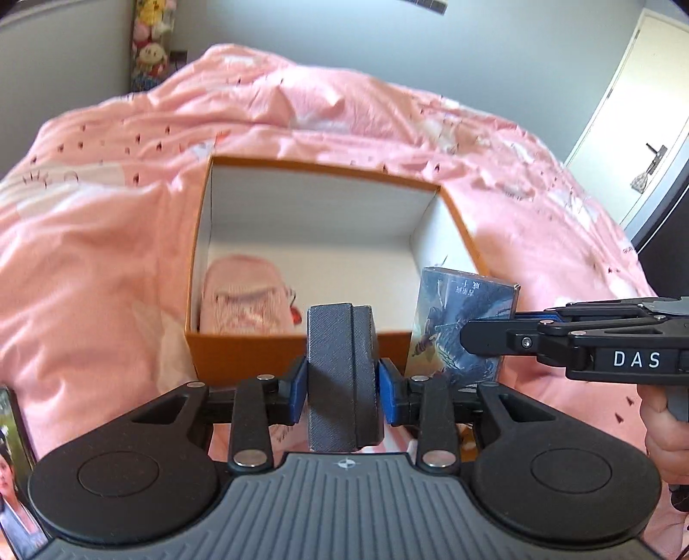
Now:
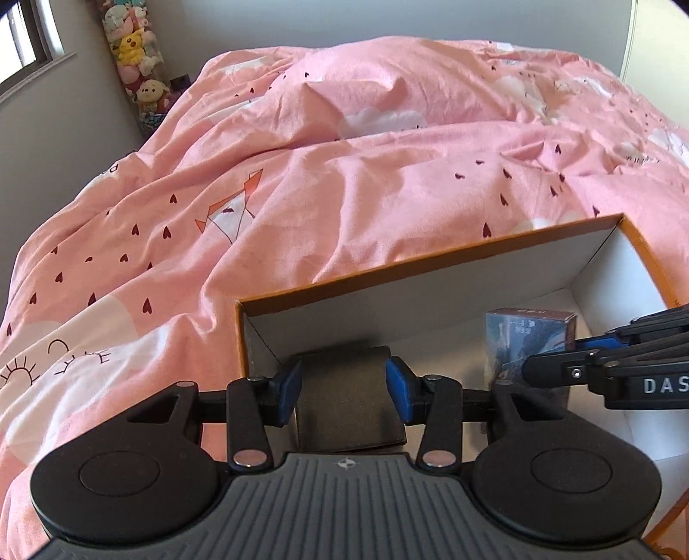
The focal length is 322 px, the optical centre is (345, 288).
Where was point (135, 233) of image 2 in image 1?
[137, 139]
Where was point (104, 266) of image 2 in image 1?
[112, 150]
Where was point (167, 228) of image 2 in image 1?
[160, 143]
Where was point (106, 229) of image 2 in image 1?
[120, 130]
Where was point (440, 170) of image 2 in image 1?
[342, 158]
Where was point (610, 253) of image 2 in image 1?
[433, 211]
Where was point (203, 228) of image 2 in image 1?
[183, 151]
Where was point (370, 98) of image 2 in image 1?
[317, 107]
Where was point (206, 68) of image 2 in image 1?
[210, 51]
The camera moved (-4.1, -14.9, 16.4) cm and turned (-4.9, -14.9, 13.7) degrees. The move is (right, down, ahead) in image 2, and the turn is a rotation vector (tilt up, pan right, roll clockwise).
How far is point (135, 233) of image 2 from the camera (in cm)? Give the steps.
Match in image 1: (137, 139)
Lens distortion: too large to triangulate
Estimated depth: about 32.5 cm
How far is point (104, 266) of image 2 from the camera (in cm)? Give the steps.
Match in image 1: (112, 150)
Lens distortion: too large to triangulate
Estimated depth: about 28.7 cm
